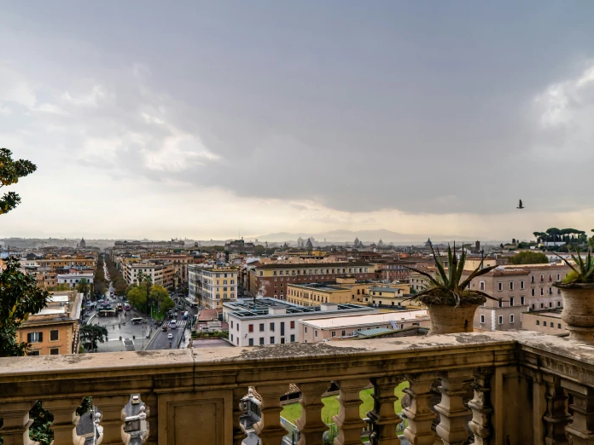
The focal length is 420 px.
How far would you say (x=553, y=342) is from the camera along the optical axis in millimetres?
3063

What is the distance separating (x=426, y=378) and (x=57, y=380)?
7.38 ft

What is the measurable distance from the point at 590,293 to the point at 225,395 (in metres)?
2.85

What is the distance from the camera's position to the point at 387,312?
48.7 m

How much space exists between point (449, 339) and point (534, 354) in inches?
22.1

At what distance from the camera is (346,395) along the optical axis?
2684mm

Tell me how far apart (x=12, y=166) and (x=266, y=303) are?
178 ft

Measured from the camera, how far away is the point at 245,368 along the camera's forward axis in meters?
2.47

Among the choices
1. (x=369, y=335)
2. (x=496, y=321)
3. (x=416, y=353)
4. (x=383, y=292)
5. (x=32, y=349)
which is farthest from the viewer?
(x=383, y=292)

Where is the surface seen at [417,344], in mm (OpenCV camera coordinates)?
(810, 823, 2861)

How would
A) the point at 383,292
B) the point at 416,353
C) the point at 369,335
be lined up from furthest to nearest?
the point at 383,292, the point at 369,335, the point at 416,353

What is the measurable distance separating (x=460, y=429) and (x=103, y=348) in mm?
60568

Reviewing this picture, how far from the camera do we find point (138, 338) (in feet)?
200

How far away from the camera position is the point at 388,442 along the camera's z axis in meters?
2.77

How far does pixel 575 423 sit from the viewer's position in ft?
9.13

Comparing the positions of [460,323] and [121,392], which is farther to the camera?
[460,323]

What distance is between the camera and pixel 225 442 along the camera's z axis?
248 cm

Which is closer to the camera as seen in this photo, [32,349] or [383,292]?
[32,349]

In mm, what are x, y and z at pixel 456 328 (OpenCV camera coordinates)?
(1662, 1112, 4465)

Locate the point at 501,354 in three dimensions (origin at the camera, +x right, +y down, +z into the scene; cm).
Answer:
(147, 95, 307)

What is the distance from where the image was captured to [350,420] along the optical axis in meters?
2.68

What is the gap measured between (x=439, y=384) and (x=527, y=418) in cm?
97

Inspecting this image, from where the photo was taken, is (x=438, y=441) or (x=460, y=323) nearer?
(x=438, y=441)
